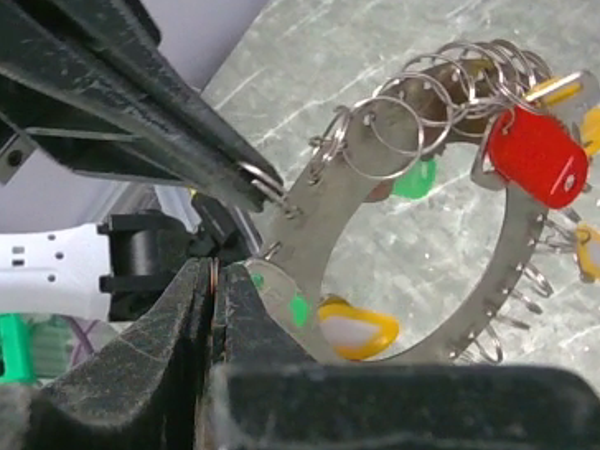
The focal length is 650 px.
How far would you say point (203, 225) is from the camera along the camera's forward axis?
637 millimetres

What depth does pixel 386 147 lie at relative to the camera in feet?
0.605

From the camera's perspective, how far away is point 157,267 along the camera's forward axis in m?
0.488

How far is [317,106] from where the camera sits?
0.598 m

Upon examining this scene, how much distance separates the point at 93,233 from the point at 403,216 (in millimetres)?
236

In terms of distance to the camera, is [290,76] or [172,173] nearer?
[172,173]

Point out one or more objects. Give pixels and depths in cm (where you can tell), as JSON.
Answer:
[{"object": "keyring", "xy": [496, 300]}, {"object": "red tag", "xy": [533, 150], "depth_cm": 19.7}]

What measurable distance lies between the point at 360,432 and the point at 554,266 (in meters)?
0.413

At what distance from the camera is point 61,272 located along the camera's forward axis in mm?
462

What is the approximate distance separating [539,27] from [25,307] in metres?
0.422

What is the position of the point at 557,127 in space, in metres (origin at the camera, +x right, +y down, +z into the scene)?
(0.076, -0.029, 0.197)

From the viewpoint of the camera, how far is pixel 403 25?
1.804 feet

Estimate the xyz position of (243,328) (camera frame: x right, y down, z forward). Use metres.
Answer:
(-0.009, 0.016, 0.103)

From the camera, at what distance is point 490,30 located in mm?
491

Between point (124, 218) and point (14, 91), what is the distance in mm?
318

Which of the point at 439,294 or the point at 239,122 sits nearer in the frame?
the point at 439,294

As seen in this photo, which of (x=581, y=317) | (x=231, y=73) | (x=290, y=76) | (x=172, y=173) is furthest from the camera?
(x=231, y=73)

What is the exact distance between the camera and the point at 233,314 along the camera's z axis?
11.2 cm
